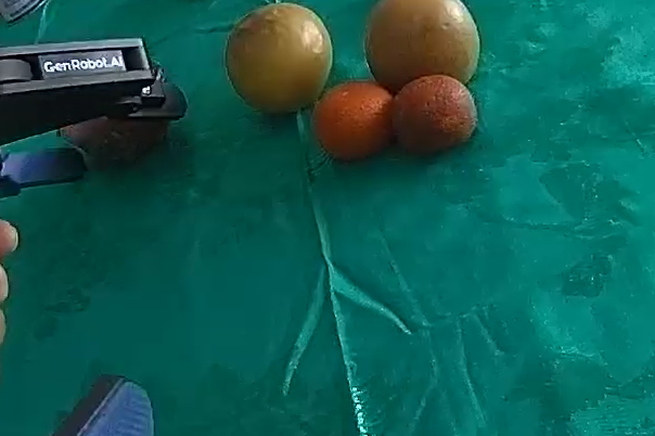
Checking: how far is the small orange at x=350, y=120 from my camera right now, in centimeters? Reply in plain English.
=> The small orange at x=350, y=120 has a depth from the camera of 26.0 cm.
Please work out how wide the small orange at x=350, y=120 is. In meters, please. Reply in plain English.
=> The width of the small orange at x=350, y=120 is 0.033 m.
